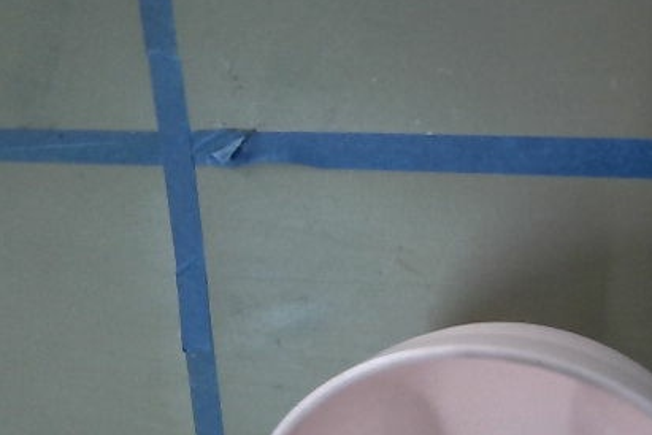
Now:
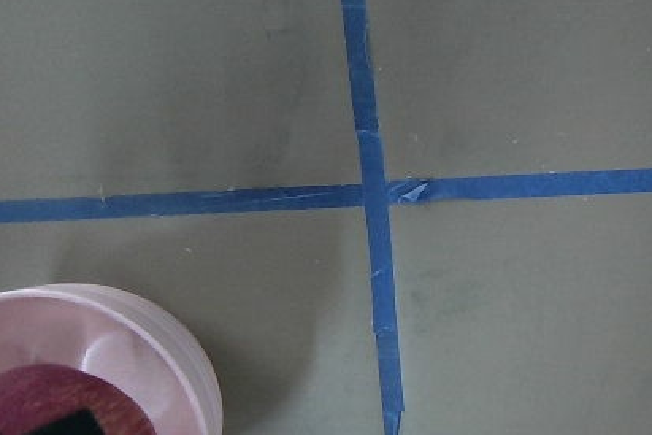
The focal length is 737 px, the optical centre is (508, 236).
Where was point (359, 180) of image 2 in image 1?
[153, 125]
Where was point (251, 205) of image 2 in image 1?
[16, 153]
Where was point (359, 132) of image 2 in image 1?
[151, 53]
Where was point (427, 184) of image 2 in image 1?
[245, 140]
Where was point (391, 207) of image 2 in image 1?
[198, 169]
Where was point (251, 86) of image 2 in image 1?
out of view
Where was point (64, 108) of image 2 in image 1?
out of view
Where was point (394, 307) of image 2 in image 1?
[207, 317]
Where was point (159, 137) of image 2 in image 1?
out of view
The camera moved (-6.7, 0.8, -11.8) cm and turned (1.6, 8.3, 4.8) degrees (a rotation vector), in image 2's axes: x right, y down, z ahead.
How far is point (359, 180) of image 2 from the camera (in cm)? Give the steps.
Match in image 1: (153, 125)
Lens distortion: small
With the camera's turn undone = (153, 125) rotated by (-1.6, -8.3, -4.8) degrees = (4, 174)
Disparity in x = 4 - 359 = -355 px
Pixels from centre = 4 - 508 = -504 px
Depth = (focal length × move right - pixels from centre × move ahead) / disparity = (737 × (-6.7) - (-504) × (-11.8)) / (-355) = (-4937.9 - 5947.2) / (-355) = -10885.1 / (-355) = 30.7 cm
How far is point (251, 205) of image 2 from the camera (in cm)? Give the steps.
Match in image 1: (16, 153)
Lens distortion: small
With the camera's turn undone = (16, 153) rotated by (-1.6, -8.3, -4.8) degrees = (-160, 216)
Disparity in x = -160 - 251 = -411 px
Pixels from centre = -160 - 508 = -668 px
Depth = (focal length × move right - pixels from centre × move ahead) / disparity = (737 × (-6.7) - (-668) × (-11.8)) / (-411) = (-4937.9 - 7882.4) / (-411) = -12820.3 / (-411) = 31.2 cm
